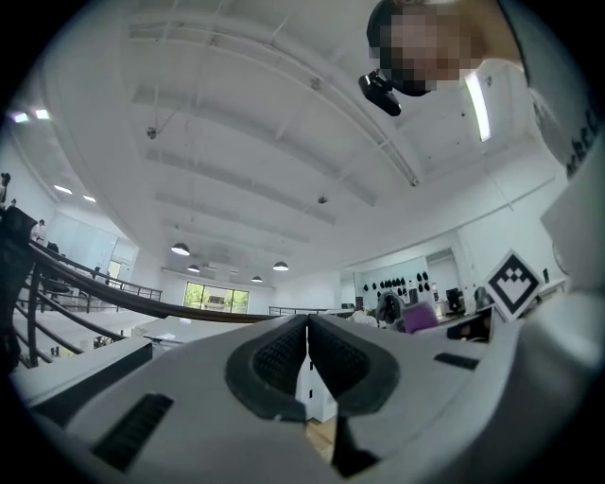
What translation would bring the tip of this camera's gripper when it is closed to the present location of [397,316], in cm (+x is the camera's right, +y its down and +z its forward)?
(62.4, 45.2, 69.6)

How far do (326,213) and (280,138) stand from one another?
2.494 meters

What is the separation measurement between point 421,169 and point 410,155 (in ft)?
1.785

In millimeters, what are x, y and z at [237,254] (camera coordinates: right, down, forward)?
(-2834, 531, 5680)

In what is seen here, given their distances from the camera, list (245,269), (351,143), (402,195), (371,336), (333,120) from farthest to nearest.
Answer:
(245,269)
(402,195)
(351,143)
(333,120)
(371,336)

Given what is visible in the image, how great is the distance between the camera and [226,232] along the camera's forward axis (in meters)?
4.642

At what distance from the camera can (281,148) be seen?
2.258 metres

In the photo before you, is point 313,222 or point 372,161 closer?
point 372,161

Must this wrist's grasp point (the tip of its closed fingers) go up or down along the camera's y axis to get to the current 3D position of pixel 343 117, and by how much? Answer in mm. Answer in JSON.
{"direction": "up", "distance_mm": 2040}

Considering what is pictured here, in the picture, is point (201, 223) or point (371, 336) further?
point (201, 223)

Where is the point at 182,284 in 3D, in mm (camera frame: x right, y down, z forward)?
(-5257, 1810, 4906)

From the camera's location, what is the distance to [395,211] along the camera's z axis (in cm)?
307.4

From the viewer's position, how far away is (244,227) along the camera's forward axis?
4526mm

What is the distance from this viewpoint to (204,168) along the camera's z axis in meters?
2.675

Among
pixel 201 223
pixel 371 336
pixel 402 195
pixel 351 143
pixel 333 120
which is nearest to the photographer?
pixel 371 336

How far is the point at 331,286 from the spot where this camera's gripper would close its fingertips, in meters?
4.858

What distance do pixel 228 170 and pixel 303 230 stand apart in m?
2.958

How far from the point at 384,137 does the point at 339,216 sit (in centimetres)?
268.8

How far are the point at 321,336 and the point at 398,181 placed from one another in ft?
12.574

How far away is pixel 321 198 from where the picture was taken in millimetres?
2568

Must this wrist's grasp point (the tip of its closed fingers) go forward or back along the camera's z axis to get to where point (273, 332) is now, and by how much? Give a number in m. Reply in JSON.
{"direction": "back", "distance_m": 0.034}

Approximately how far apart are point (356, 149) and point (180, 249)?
4680mm

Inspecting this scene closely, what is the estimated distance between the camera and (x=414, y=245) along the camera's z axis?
102.57 inches

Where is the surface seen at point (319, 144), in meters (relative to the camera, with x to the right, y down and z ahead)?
(0.278, -1.799, 2.294)

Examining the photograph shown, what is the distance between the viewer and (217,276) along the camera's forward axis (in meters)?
5.471

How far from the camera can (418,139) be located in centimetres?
179.9
